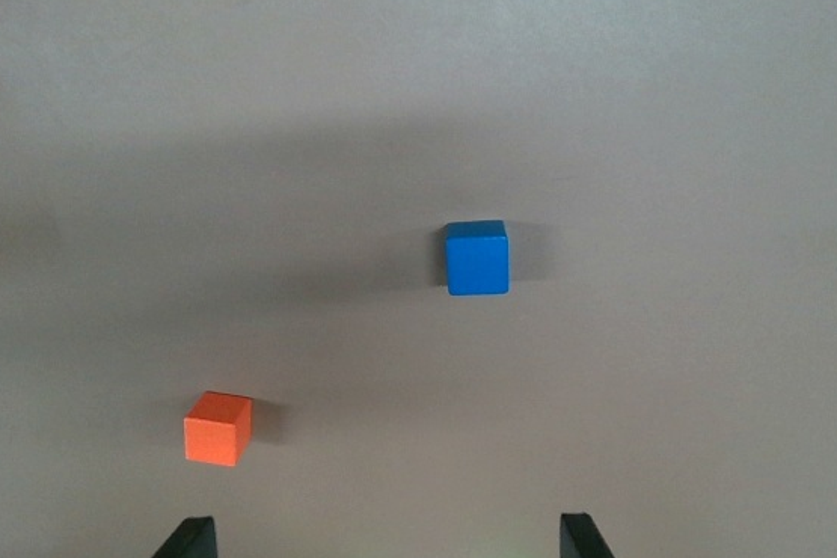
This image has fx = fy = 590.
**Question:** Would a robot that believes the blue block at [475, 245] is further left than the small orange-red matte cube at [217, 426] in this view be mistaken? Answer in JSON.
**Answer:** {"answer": "yes"}

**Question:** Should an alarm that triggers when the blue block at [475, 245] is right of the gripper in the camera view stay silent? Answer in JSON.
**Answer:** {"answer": "no"}

